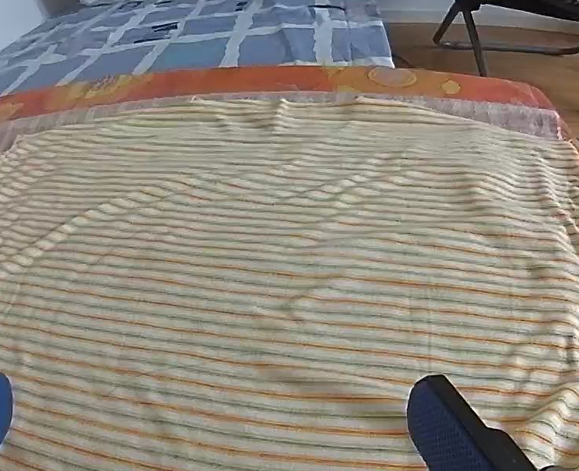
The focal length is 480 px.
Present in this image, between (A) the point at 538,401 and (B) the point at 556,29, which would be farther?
(B) the point at 556,29

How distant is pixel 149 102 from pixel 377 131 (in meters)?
0.25

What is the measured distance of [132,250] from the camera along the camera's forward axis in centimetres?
33.5

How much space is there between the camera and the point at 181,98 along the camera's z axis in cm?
50.0

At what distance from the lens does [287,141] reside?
0.43 meters

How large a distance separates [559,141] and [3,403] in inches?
19.39

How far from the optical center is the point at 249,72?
599mm

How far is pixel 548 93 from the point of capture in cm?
120.9

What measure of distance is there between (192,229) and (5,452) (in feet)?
0.67

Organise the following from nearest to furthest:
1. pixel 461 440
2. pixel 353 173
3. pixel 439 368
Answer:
1. pixel 461 440
2. pixel 439 368
3. pixel 353 173

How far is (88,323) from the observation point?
0.941 feet

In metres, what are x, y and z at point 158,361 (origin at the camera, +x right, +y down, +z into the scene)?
(-0.075, 0.074, 0.264)

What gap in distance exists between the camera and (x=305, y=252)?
0.32 meters

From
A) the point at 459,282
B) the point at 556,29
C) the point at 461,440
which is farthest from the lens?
the point at 556,29

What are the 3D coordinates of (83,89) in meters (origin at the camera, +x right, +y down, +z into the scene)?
(-0.291, -0.213, 0.623)

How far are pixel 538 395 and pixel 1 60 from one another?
48.22 inches

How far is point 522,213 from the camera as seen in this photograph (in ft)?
1.12

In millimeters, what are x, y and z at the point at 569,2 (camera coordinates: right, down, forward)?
(562, -434, 732)

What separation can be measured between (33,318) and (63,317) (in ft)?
0.08

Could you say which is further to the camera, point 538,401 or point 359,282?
point 359,282

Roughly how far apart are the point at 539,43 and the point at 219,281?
5.521 ft

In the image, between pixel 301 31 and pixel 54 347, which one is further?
pixel 301 31

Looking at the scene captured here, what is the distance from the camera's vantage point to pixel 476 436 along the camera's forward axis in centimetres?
8.6
